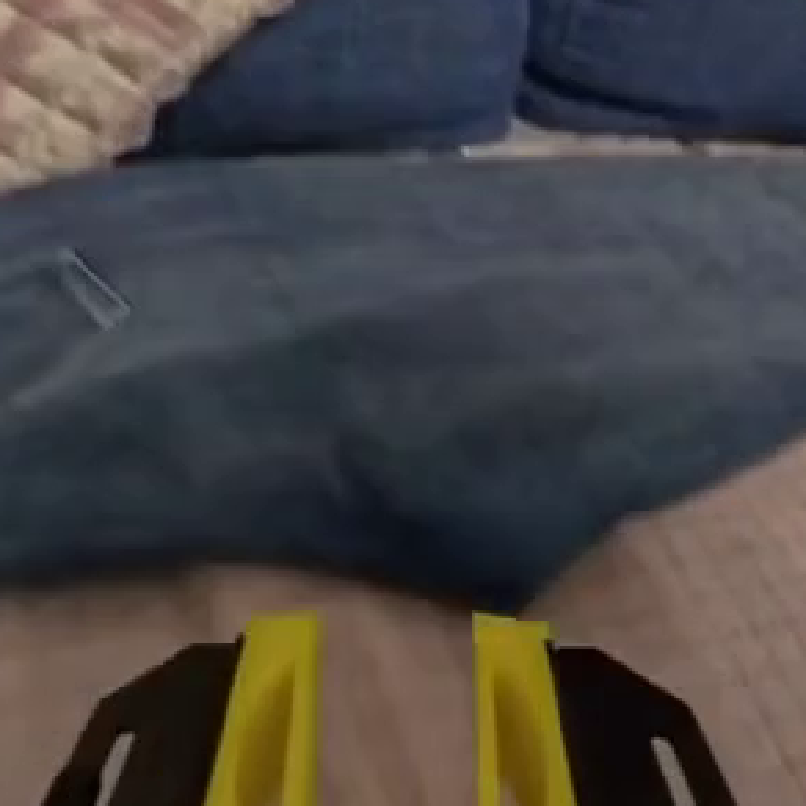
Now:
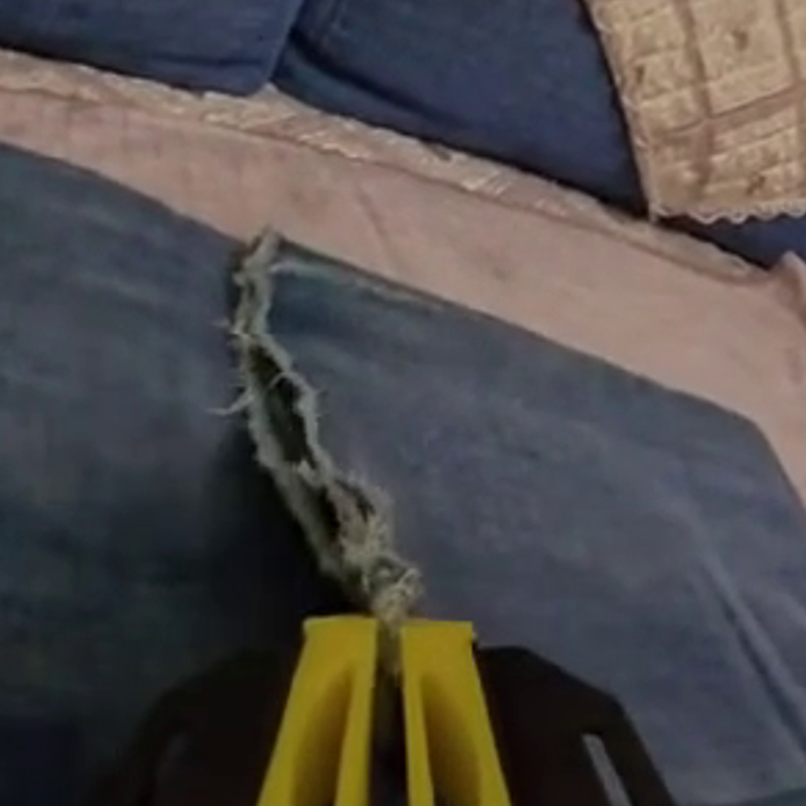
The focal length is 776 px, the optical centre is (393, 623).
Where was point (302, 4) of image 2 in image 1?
[529, 35]
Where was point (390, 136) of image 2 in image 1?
[644, 143]
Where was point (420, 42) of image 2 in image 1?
[658, 48]
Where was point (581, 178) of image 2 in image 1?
out of view
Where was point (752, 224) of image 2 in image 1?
out of view
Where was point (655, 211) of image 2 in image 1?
out of view
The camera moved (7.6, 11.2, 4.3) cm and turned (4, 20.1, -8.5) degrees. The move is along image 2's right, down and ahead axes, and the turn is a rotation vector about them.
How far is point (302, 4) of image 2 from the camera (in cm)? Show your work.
Match in image 1: (529, 35)
Lens distortion: too large to triangulate
Depth ≈ 64.9 cm
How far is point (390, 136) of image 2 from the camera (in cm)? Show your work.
Match in image 1: (644, 143)
Lens distortion: too large to triangulate
Depth ≈ 76.0 cm
